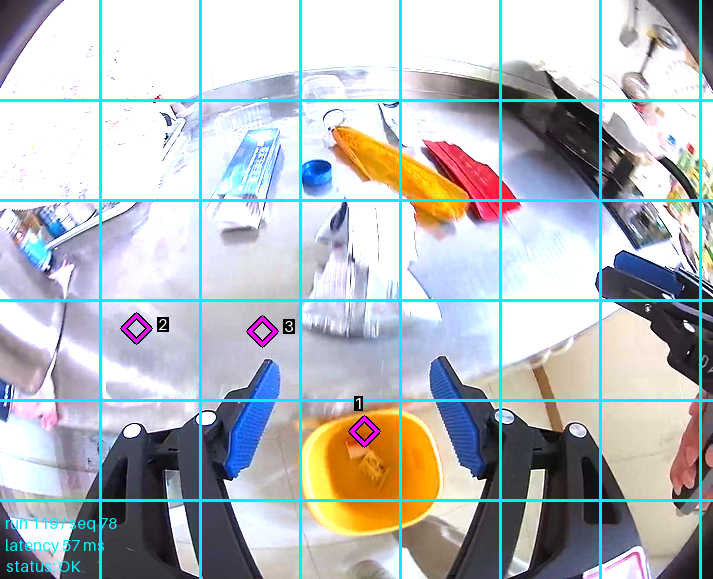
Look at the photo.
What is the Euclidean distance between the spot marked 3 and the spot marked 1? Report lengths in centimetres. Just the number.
50.3
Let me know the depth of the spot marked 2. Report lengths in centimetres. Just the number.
17.3
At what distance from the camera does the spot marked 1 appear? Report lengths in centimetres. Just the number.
57.5
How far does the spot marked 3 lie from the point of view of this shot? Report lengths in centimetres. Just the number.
17.8
